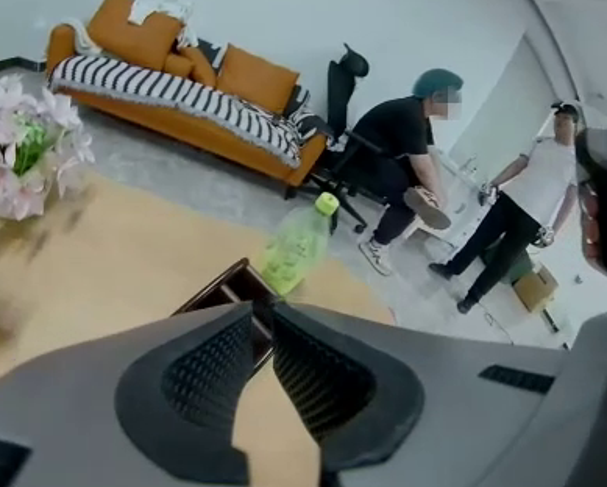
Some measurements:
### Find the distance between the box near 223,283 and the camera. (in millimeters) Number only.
265

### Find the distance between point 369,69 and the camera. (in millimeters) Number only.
1462

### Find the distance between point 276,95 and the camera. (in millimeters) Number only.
1368

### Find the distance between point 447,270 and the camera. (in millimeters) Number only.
2178

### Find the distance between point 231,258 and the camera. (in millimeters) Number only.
436

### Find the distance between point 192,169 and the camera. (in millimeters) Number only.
1224

